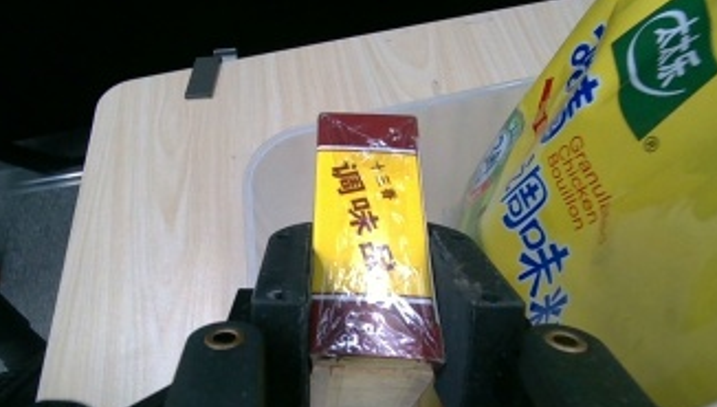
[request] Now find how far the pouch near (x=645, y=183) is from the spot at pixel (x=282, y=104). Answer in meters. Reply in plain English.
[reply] 0.273m
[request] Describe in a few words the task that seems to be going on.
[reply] Gripping a boxed seasoning product
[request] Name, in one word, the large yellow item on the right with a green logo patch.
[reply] Bag
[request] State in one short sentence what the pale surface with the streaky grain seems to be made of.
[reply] It seems to be made of wood or a wood-look laminate.
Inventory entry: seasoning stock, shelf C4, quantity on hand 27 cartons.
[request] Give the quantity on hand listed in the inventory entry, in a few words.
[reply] 27 cartons
